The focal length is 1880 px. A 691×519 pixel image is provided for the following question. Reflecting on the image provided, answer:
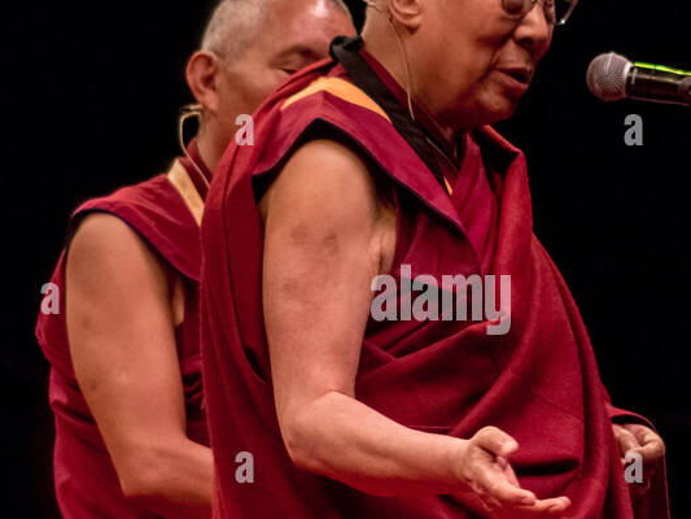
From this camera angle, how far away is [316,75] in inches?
77.6

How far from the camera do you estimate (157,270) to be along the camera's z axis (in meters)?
2.38

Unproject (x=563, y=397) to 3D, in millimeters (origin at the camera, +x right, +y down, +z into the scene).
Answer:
(214, 135, 1830)

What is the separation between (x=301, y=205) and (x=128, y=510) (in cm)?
78

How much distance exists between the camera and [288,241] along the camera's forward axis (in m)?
1.72

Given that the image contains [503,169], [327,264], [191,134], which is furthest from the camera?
[191,134]

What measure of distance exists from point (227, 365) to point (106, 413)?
51cm

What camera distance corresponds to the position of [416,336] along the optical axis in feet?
5.83

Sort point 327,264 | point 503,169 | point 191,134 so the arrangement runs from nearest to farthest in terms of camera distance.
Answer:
point 327,264 < point 503,169 < point 191,134

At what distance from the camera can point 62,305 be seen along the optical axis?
2497 millimetres

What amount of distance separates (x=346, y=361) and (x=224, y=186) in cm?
24

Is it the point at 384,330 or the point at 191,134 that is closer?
the point at 384,330

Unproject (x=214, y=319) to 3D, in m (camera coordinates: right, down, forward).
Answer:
(-0.13, 0.06, 1.83)

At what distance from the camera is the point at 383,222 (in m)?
1.78

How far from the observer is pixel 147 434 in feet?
7.40

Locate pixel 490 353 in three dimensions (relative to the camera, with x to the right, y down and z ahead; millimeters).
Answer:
(139, 90, 1797)

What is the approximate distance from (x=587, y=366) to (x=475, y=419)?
199 millimetres

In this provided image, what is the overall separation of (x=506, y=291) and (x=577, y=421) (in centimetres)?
15

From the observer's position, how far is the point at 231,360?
1.81 metres

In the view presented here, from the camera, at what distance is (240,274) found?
1.78 metres

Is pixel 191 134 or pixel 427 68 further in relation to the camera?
pixel 191 134

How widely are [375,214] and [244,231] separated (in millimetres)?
126
